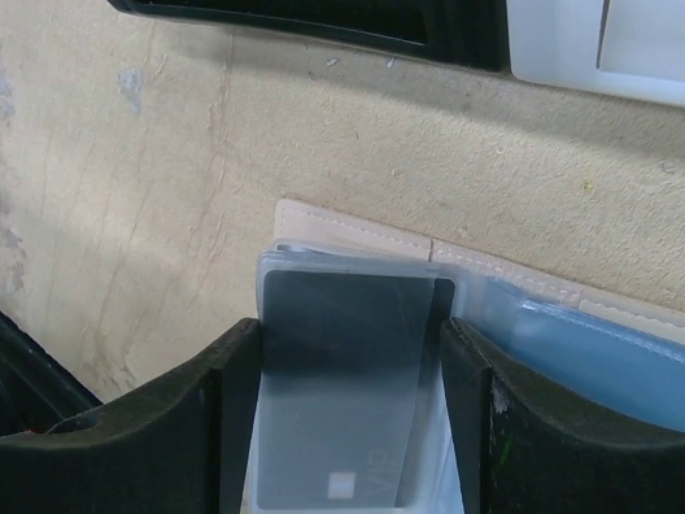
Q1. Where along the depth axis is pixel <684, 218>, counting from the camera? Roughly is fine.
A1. Estimated at 11 centimetres.

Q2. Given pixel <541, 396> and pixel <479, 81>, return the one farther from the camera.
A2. It's pixel <479, 81>.

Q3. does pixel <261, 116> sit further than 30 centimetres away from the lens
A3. nope

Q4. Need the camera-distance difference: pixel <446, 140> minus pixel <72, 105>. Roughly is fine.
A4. Close to -9 centimetres.

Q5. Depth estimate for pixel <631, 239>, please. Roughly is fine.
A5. That's 12 centimetres.

